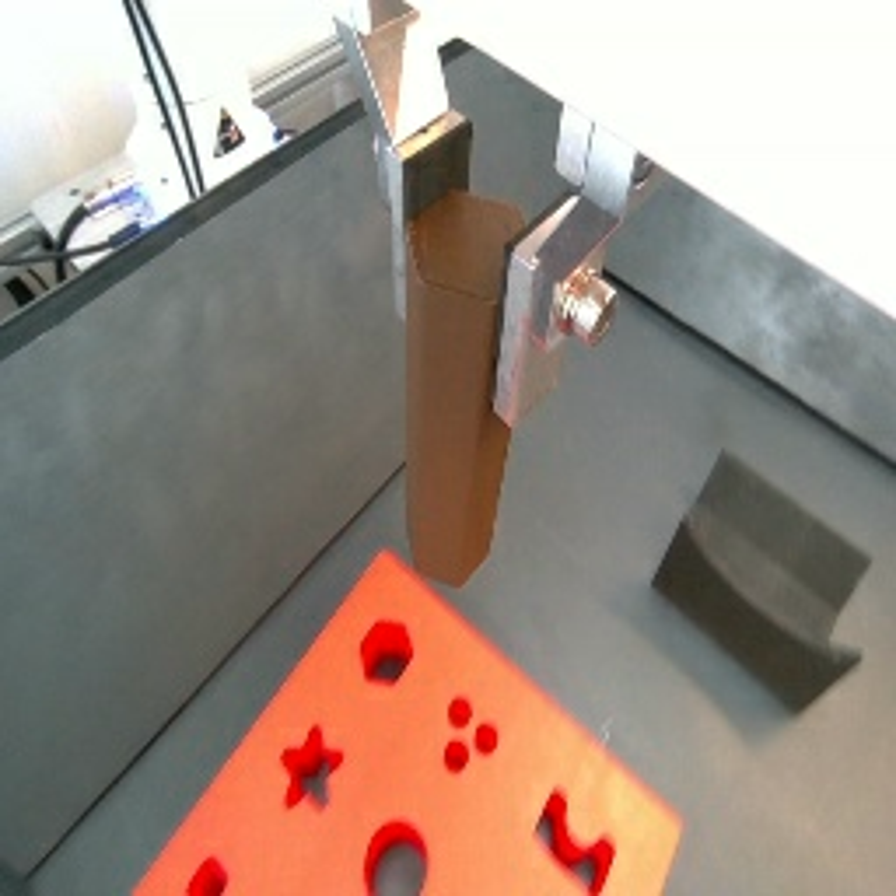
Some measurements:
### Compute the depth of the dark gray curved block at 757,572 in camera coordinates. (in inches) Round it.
17 inches

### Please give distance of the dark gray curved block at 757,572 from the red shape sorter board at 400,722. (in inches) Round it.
12 inches

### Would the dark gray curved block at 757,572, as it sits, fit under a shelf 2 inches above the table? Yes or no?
no

